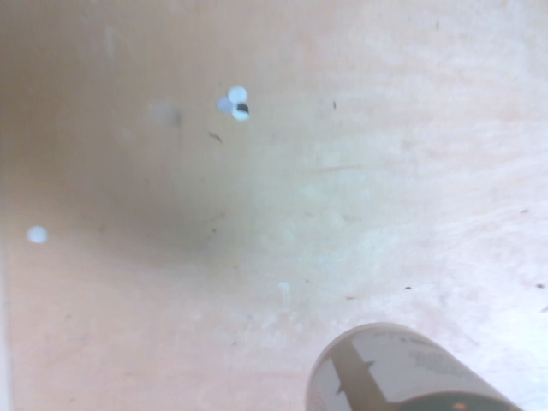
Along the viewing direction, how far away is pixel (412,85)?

about 25.0 centimeters

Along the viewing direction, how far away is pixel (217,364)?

about 25.1 centimeters

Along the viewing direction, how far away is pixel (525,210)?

about 25.3 centimeters

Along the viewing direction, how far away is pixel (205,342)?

about 25.1 centimeters

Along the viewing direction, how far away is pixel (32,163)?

about 24.7 centimeters

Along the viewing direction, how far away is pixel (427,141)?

about 25.1 centimeters

